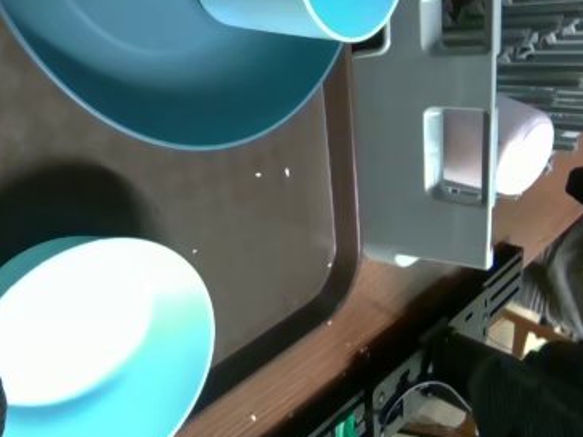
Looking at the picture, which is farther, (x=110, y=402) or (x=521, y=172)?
(x=521, y=172)

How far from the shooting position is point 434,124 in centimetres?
34.7

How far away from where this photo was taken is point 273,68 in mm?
279

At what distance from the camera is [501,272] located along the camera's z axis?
1.949 feet

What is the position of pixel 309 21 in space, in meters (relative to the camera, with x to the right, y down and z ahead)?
(0.007, -0.079, 0.210)

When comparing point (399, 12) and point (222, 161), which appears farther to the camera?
point (399, 12)

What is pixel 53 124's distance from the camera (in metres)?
0.23

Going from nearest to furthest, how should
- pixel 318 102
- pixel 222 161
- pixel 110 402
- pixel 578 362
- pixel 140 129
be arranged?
pixel 140 129 < pixel 110 402 < pixel 222 161 < pixel 318 102 < pixel 578 362

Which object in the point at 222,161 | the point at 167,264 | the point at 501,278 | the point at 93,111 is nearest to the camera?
the point at 93,111

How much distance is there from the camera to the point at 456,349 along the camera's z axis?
1.595ft

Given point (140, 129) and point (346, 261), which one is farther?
point (346, 261)

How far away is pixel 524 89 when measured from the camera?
45.9 centimetres

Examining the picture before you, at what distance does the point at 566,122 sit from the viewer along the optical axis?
0.51m

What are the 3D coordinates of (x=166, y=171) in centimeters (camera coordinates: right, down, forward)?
(-6.8, -2.5, 27.4)

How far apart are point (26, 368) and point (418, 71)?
10.95 inches

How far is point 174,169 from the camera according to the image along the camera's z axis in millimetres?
278

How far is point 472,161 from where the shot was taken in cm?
34.3

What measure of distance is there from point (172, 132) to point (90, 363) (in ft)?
0.43

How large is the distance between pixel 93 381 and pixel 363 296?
0.798 ft

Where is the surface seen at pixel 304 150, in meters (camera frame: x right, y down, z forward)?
(0.007, -0.046, 0.349)

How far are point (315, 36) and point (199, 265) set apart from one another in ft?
0.49

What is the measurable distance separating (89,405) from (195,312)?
7.6cm

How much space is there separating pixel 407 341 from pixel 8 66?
40.4 centimetres
